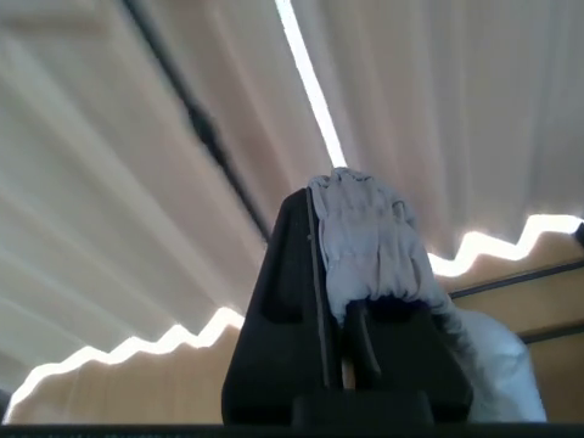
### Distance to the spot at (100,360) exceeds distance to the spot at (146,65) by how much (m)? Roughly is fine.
0.73 metres.

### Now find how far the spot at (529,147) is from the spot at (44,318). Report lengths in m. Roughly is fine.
1.38 metres.

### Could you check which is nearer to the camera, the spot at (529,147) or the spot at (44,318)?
The spot at (529,147).

